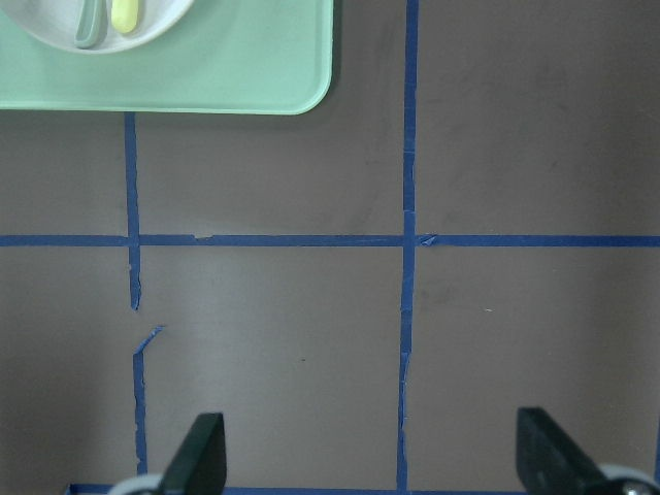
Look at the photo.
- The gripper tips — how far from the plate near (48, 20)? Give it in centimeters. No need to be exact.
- approximately 43 cm
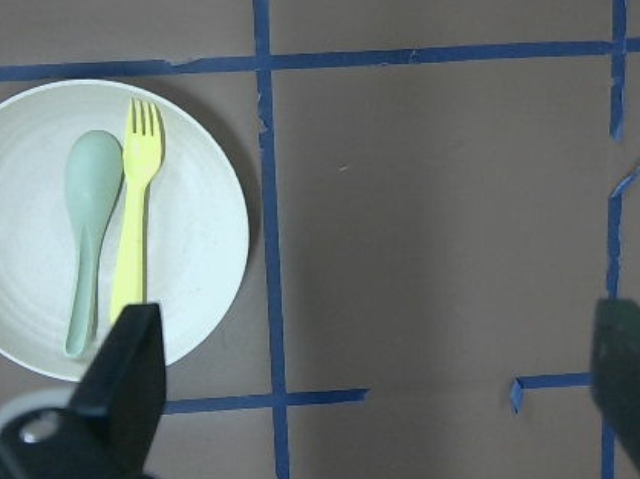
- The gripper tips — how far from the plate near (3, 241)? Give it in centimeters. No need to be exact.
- approximately 38 cm
